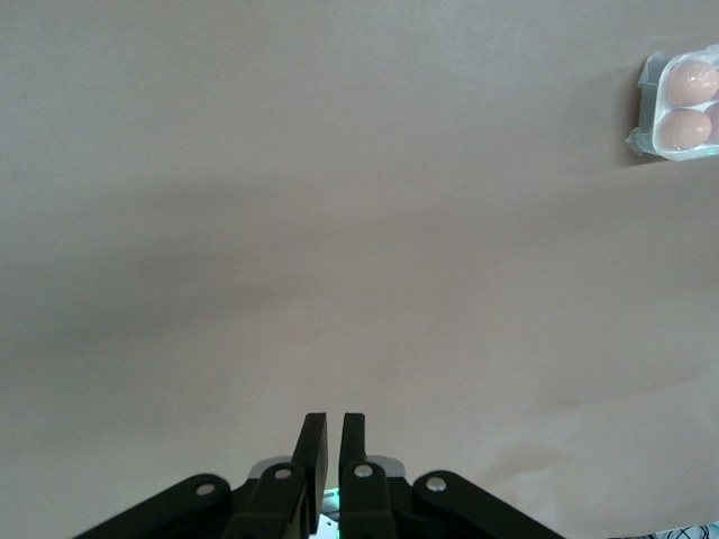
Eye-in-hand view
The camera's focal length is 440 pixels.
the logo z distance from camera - can't see any logo
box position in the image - (680, 107)
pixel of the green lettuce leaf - not in frame
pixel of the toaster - can't see any toaster
